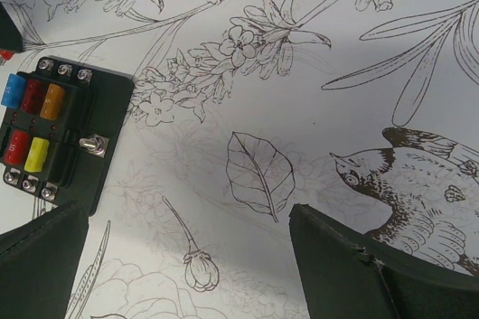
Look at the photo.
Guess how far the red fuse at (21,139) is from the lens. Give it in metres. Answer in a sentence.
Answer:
The red fuse at (21,139) sits about 0.198 m away.
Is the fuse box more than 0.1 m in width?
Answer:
no
